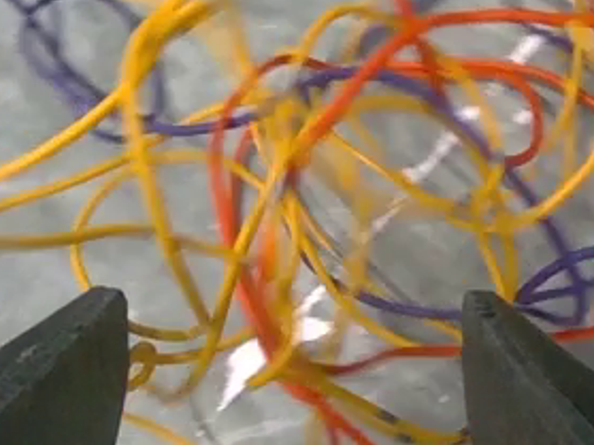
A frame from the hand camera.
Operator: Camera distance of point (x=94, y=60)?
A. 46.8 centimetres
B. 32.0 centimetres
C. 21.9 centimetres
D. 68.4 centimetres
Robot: C
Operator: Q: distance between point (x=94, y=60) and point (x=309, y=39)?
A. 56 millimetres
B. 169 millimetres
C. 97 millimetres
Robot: A
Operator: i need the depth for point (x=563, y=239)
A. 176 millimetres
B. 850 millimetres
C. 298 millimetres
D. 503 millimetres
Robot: A
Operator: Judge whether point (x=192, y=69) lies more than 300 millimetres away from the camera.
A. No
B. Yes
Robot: A
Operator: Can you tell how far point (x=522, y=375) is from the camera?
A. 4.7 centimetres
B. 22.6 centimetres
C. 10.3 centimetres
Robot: C
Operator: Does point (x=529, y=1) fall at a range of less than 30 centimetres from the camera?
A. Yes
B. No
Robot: A
